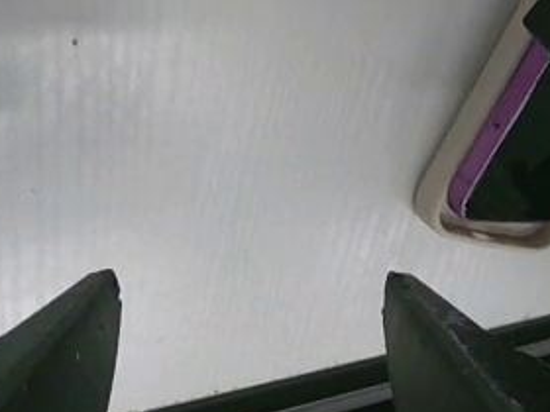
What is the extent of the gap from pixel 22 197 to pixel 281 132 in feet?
0.237

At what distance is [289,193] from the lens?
230 millimetres

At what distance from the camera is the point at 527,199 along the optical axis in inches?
10.42

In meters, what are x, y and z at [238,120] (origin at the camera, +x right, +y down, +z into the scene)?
(-0.010, -0.023, 0.207)

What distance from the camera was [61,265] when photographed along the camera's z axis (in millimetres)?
204

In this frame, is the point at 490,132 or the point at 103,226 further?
the point at 490,132

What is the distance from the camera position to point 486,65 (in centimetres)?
24.1

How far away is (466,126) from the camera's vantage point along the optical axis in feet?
0.808

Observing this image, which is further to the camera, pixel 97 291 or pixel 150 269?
pixel 150 269

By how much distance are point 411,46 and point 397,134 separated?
2.9 centimetres

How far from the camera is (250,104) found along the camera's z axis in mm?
206

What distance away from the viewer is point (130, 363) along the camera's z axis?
235 millimetres

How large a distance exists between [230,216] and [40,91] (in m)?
0.070

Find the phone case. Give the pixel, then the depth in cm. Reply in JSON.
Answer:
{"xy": [499, 230], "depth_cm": 27.4}

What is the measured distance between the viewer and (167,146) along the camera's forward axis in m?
0.200

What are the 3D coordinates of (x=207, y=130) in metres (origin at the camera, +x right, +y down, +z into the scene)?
(-0.018, -0.020, 0.204)

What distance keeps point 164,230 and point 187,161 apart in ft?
0.071

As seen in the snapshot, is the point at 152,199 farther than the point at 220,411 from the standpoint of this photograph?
No
